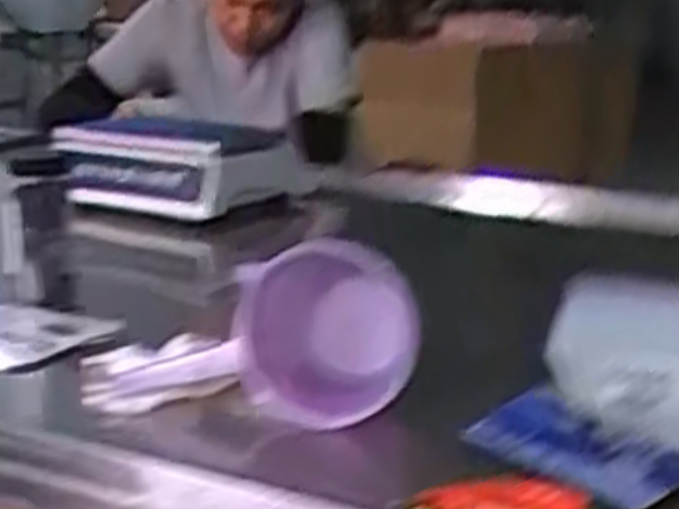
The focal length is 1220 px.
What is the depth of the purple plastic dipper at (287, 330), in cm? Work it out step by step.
Edges: (105, 364), (404, 389)
Actual size ~ 24.1 cm
Apparent size = sqrt((404 - 105)**2 + (389 - 364)**2) = 300 px
Depth = focal length * actual size / apparent size = 1220 * 24.1 / 300 = 98.0 cm
